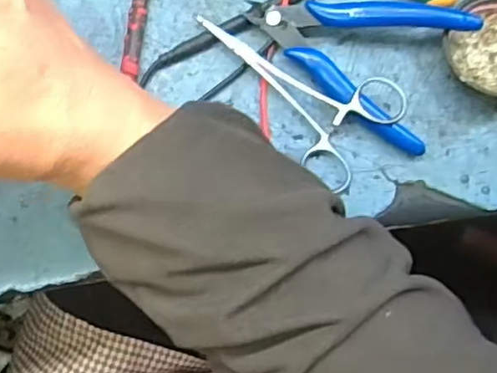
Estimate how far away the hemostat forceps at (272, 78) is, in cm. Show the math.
Opposite edges: (196, 17), (405, 113)
True size ≈ 12.8 cm
Apparent size = sqrt((405 - 196)^2 + (113 - 17)^2) = 230 px
Focal length ≈ 620 px
Distance = focal length * true size / apparent size = 620 * 12.8 / 230 = 34.5 cm
